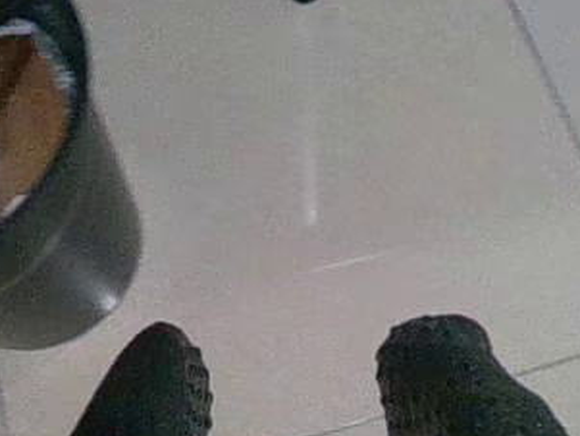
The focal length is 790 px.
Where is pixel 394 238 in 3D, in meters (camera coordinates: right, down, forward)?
(0.087, 0.019, 0.683)

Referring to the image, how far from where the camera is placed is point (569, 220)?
686 millimetres

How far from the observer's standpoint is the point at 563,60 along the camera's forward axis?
0.743m

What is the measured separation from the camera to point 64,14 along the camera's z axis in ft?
1.695

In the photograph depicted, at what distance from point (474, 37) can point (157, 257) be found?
1.160 feet

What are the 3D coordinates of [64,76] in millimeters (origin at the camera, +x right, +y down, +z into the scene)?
(-153, -94, 532)

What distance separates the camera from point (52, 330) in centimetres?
61.7

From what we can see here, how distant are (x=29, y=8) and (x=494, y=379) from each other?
21.06 inches

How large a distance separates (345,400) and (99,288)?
218mm

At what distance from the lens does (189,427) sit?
83 millimetres

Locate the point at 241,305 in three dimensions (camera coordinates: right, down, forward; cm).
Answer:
(-4.2, 7.6, 66.4)

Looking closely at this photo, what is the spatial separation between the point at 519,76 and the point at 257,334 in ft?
1.095

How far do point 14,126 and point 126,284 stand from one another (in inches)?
6.56

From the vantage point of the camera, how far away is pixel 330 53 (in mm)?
746

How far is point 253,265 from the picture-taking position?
0.677 metres

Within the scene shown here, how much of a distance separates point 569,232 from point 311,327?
23.3 cm

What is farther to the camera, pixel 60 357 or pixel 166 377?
pixel 60 357

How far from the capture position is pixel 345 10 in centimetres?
76.2

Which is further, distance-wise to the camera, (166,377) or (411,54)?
(411,54)

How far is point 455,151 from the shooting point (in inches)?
28.03
